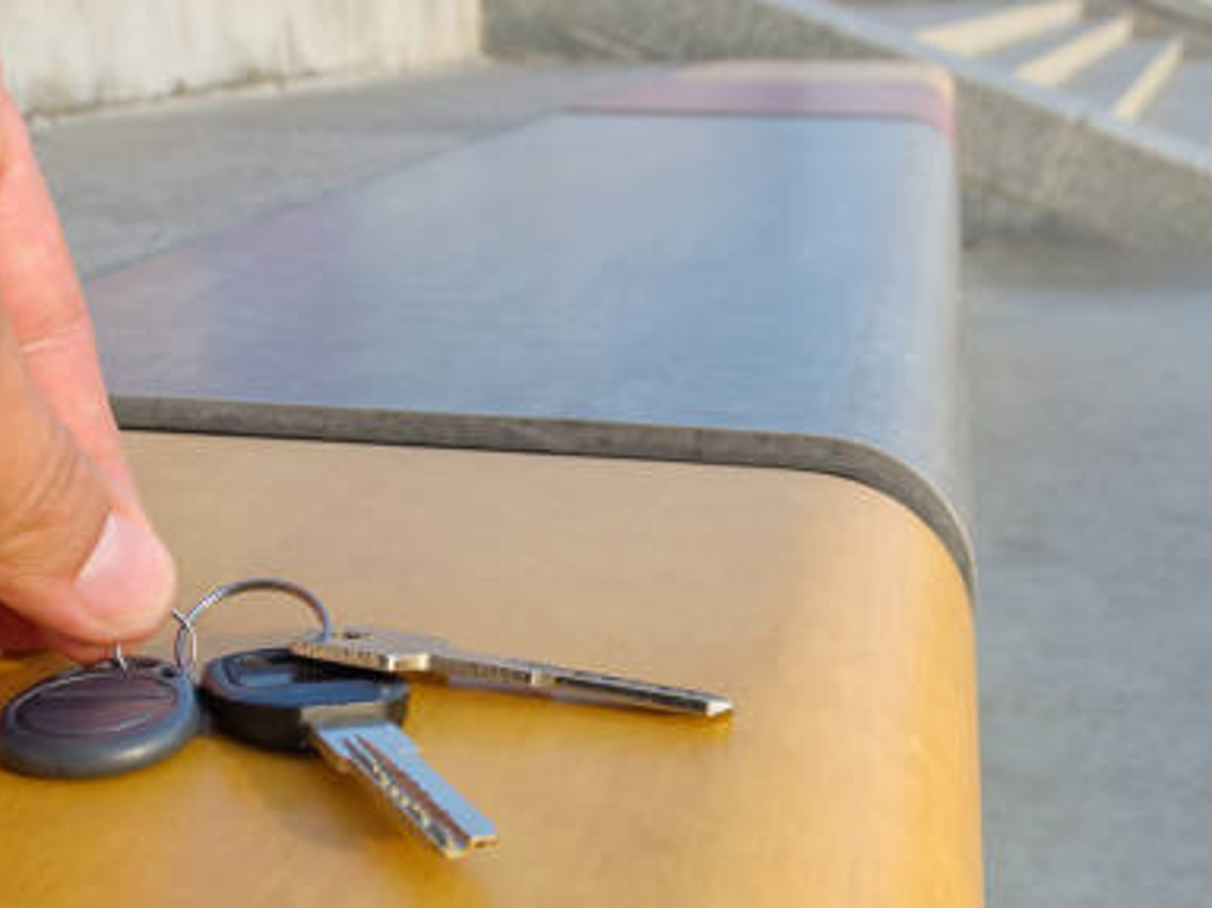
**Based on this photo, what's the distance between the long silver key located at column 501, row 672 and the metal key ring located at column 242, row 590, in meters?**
Just about 0.057m.

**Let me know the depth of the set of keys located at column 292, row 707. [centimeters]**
The depth is 33.7cm.

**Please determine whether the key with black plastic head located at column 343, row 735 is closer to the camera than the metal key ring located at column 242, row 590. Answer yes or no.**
Yes

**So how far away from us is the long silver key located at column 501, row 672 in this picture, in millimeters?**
Around 351mm.

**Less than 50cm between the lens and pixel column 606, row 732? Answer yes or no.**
Yes

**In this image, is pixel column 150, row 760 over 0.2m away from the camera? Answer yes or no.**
Yes

